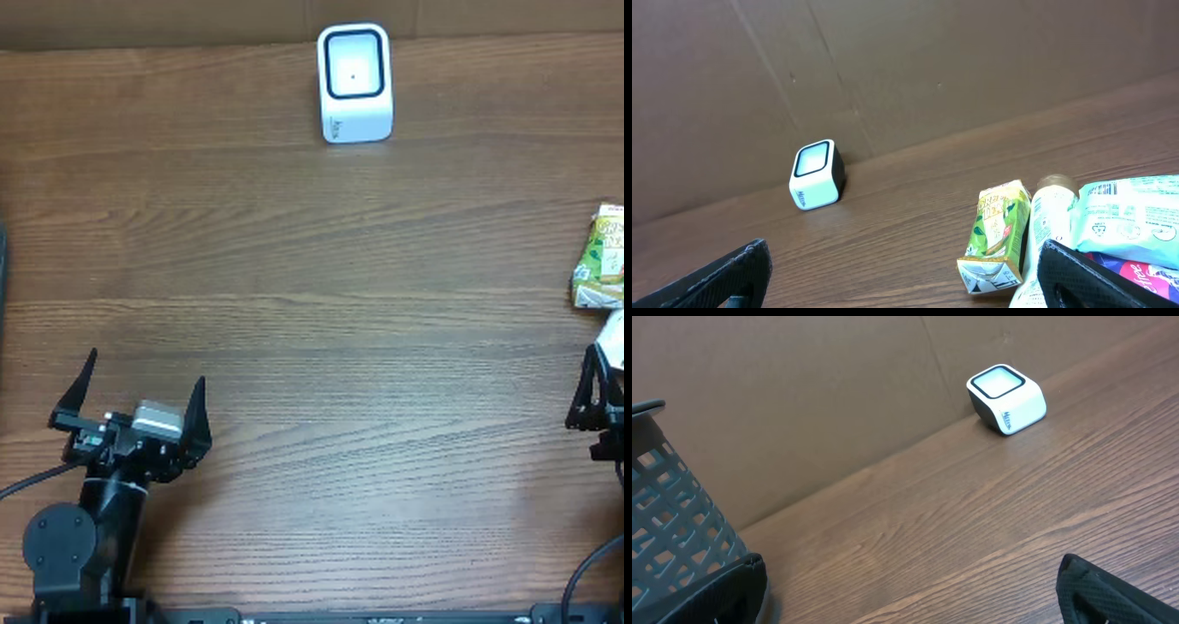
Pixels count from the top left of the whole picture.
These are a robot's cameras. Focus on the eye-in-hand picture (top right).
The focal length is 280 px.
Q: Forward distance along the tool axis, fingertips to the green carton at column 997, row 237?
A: 137 millimetres
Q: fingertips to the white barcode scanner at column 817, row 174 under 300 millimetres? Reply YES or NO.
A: NO
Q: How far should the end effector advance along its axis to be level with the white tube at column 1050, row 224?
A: 134 millimetres
